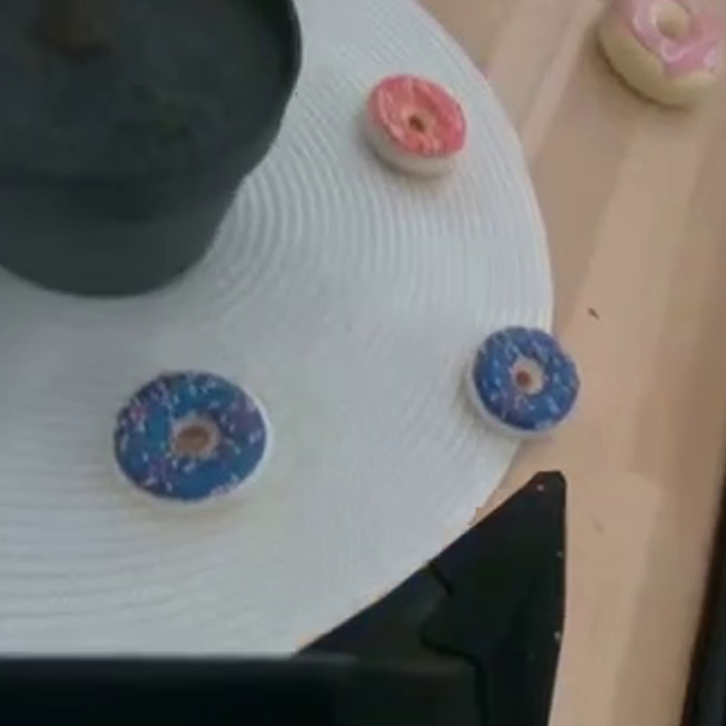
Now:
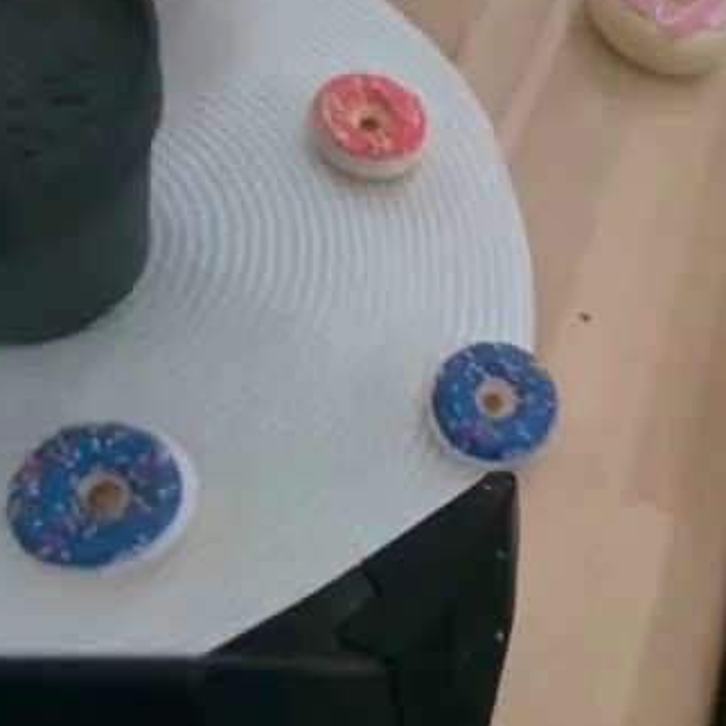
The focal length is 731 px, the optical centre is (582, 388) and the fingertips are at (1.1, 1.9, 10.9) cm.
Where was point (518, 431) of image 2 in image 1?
[548, 405]
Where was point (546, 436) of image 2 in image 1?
[569, 410]
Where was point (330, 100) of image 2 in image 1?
[385, 97]
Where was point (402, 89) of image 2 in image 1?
[447, 95]
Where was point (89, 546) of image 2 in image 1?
[189, 480]
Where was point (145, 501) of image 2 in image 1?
[236, 444]
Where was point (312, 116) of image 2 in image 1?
[365, 109]
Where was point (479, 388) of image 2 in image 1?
[514, 366]
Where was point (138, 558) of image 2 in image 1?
[229, 494]
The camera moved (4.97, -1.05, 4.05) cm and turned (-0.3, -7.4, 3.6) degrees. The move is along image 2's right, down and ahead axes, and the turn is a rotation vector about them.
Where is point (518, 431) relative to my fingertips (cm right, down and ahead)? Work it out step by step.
Same point in image 1: (548, 405)
Lens distortion: small
With the camera's turn undone = (548, 405) rotated by (0.3, 7.4, -3.6) degrees = (644, 400)
Disparity in x = 644 − 518 = 126 px
Pixels from centre = 644 − 582 = 62 px
Depth = (focal length × move right − pixels from centre × move ahead) / disparity = (731 × 4.97 − 62 × 4.05) / 126 = (3633.07 − 251.1) / 126 = 3381.97 / 126 = 26.8 cm
Right of the camera = (x − centre x) × depth / focal length = (518 − 582) × 26.8 / 731 = -2.3 cm
Down from the camera = (y − centre y) × depth / focal length = (431 − 388) × 26.8 / 731 = 1.6 cm
From the fingertips = (right, down, depth) − fingertips = (-2.3, 1.6, 26.8) − (1.1, 1.9, 10.9) = (-3.4, -0.3, 15.9) cm
Is that point where the fingertips would close? no
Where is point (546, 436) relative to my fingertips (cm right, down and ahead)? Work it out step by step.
Same point in image 1: (569, 410)
Lens distortion: small
With the camera's turn undone = (569, 410) rotated by (0.3, 7.4, -3.6) degrees = (665, 404)
Disparity in x = 665 − 546 = 119 px
Pixels from centre = 665 − 582 = 83 px
Depth = (focal length × move right − pixels from centre × move ahead) / disparity = (731 × 4.97 − 83 × 4.05) / 119 = (3633.07 − 336.15) / 119 = 3296.92 / 119 = 27.7 cm
Right of the camera = (x − centre x) × depth / focal length = (546 − 582) × 27.7 / 731 = -1.4 cm
Down from the camera = (y − centre y) × depth / focal length = (436 − 388) × 27.7 / 731 = 1.8 cm
From the fingertips = (right, down, depth) − fingertips = (-1.4, 1.8, 27.7) − (1.1, 1.9, 10.9) = (-2.5, -0.1, 16.8) cm
Is that point where the fingertips would close? no
